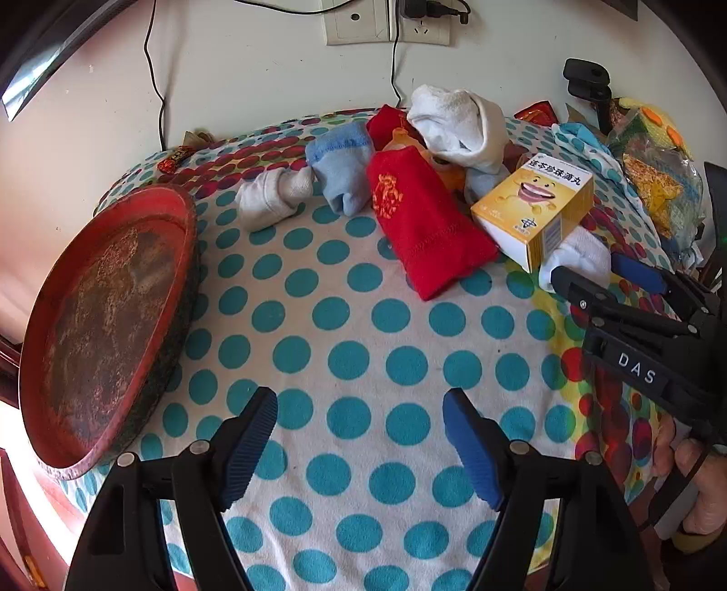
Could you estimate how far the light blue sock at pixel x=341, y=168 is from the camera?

18.9 centimetres.

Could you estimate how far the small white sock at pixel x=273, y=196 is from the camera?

19.0 centimetres.

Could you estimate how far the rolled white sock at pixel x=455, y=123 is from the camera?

13.2 centimetres.

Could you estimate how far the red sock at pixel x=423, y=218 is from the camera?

15.5 centimetres.

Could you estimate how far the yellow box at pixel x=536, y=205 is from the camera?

13.5 centimetres.

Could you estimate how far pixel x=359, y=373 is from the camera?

16.0 centimetres.

